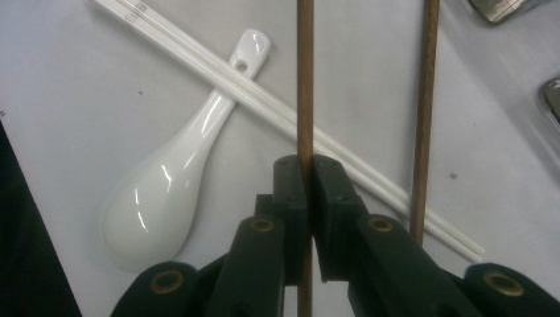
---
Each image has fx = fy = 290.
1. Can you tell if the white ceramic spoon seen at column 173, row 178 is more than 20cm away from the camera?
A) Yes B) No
B)
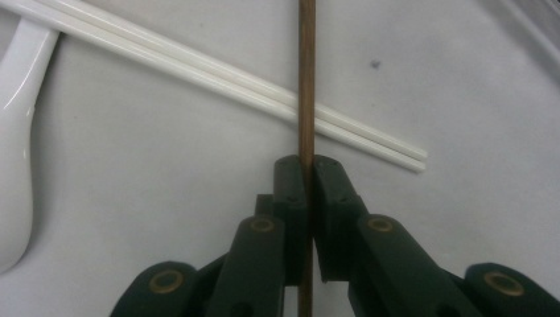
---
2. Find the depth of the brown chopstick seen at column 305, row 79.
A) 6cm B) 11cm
B)
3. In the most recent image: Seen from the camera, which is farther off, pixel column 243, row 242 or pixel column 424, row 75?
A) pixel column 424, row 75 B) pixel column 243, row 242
A)
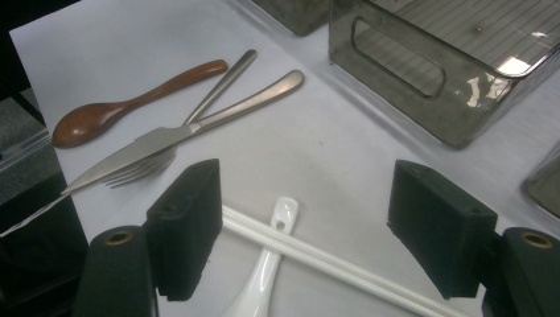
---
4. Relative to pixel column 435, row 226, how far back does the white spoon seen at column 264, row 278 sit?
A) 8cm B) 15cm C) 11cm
C)
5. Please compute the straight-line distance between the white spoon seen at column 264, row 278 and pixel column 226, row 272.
3cm
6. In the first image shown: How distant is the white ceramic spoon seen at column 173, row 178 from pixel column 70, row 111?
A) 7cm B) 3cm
A)
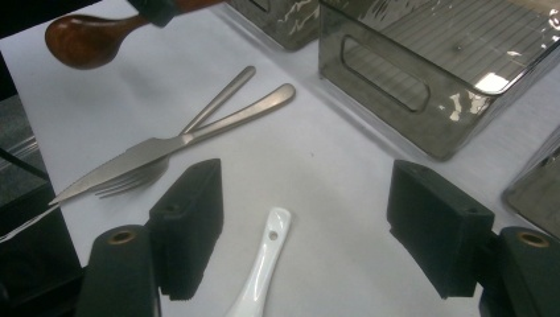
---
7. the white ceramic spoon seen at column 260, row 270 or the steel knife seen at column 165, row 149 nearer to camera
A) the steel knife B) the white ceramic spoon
B)
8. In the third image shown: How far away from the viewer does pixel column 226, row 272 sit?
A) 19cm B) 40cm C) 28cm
A)
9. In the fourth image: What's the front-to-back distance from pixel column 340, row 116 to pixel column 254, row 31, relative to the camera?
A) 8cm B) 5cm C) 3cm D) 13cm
A)
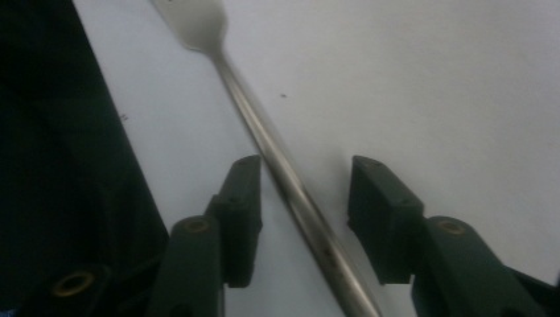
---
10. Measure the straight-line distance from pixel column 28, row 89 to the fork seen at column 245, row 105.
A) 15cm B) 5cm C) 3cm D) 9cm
A)
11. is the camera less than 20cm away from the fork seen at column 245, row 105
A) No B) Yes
B)
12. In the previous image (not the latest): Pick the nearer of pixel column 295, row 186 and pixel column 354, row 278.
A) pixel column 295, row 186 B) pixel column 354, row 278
B)
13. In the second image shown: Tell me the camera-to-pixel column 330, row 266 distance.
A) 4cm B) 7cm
B)
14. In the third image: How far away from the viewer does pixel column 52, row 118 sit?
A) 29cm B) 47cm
A)
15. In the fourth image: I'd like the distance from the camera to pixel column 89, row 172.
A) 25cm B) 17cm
A)
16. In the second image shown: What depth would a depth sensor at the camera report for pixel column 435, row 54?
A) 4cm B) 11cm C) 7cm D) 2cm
B)
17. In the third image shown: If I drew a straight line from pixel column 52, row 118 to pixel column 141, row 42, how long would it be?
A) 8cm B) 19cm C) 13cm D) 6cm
C)
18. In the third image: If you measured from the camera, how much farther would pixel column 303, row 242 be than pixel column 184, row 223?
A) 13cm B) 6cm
A)
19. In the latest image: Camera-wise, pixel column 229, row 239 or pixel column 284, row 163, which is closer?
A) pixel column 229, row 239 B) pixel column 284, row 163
A)
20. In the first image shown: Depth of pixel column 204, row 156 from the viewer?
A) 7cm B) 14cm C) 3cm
B)
